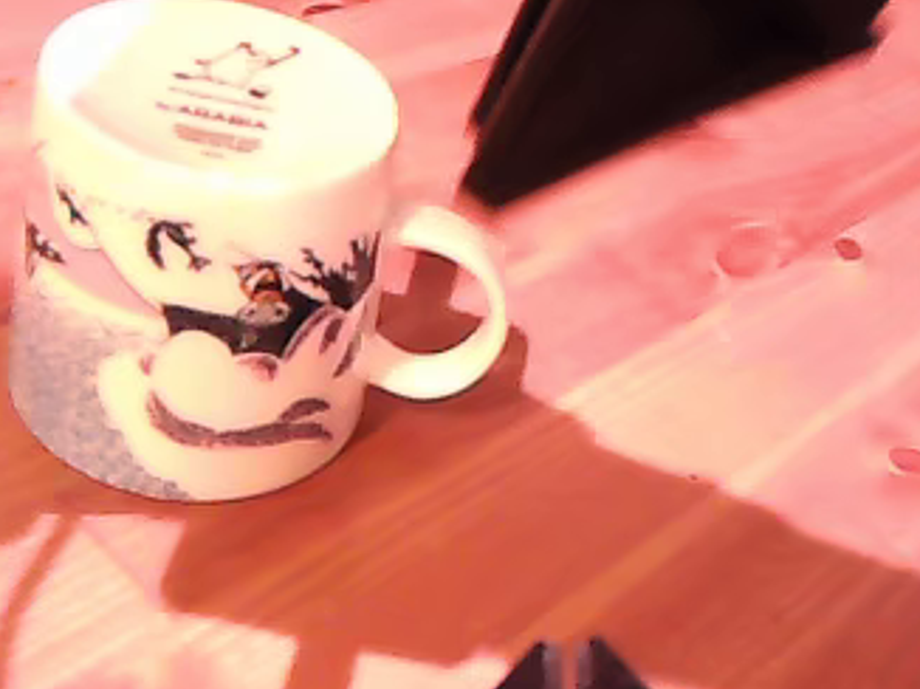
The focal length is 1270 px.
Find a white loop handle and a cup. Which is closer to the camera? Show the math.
White loop handle: pixel (433, 230), depth ~ 29.0 cm
Cup: pixel (213, 216), depth ~ 24.3 cm
Compare the depths: 24.3 < 29.0
Answer: cup
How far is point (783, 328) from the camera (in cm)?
40.4
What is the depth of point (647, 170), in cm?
45.4
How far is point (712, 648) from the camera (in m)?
0.299
